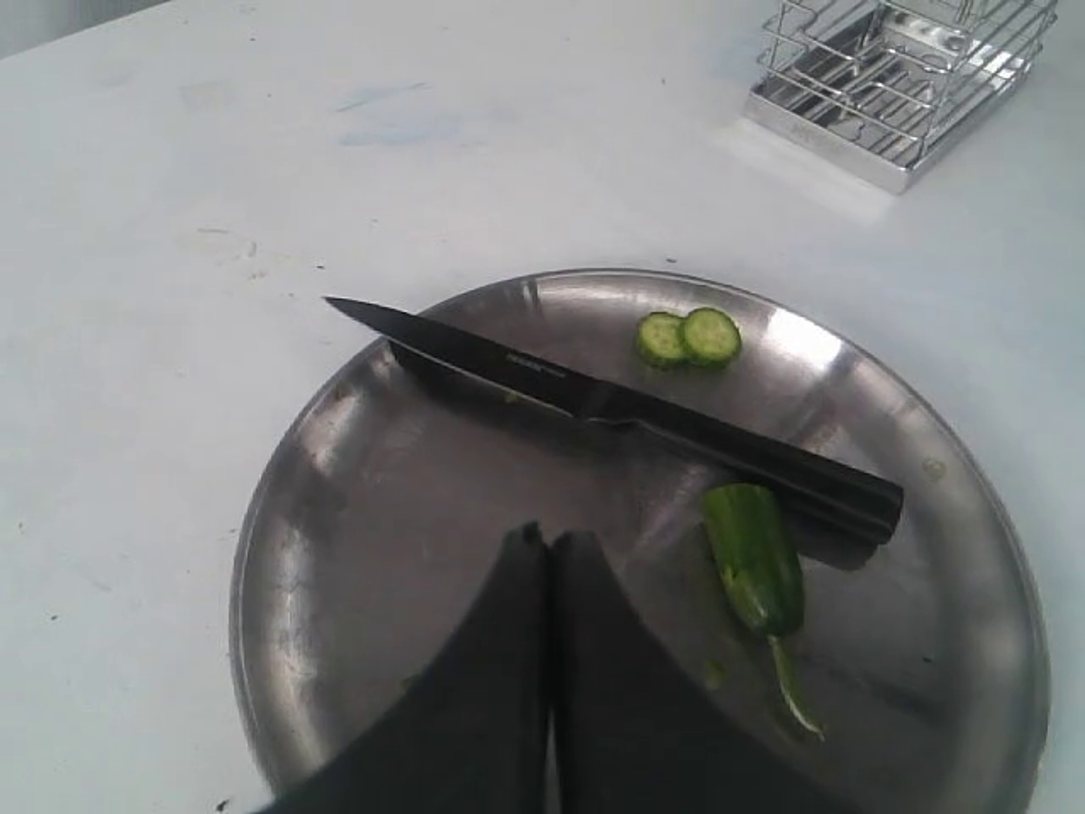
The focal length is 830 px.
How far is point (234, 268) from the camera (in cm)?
40.1
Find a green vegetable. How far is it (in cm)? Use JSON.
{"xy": [662, 348], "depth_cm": 34.9}
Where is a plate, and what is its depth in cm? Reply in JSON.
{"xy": [394, 487], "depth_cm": 31.2}
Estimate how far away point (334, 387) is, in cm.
33.8
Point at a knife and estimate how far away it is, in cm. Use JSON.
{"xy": [834, 492], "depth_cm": 28.6}
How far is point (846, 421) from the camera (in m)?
0.33
